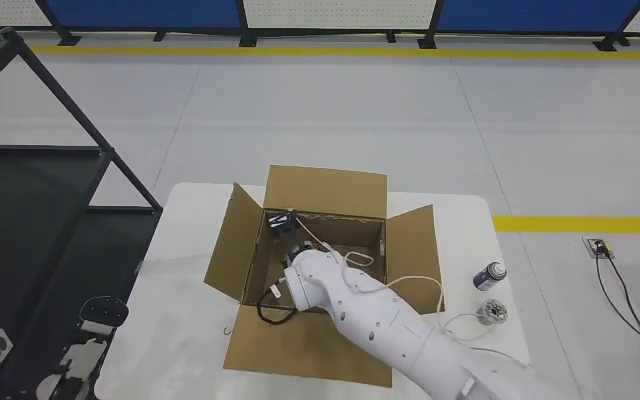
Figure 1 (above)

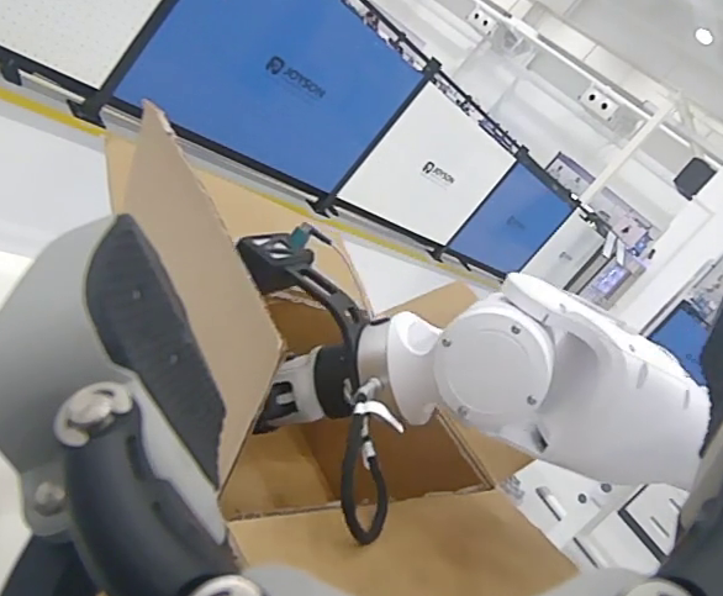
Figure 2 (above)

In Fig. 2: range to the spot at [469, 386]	38 centimeters
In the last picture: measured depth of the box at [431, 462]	60 centimeters
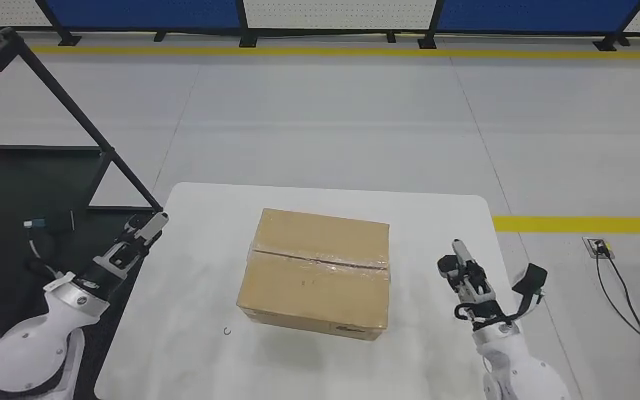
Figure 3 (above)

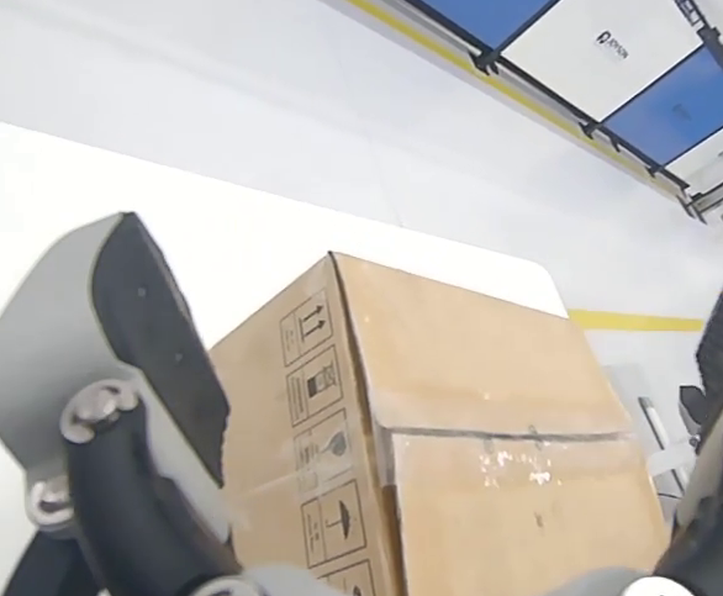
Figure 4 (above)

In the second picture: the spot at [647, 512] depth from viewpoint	300 centimeters
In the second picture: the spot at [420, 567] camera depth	38 centimeters
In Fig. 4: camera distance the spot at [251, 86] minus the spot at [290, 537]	148 centimeters
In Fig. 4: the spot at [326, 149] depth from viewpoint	196 centimeters
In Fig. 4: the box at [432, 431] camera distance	34 centimeters
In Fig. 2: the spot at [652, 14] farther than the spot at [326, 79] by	508 centimeters
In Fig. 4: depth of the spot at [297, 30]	219 centimeters
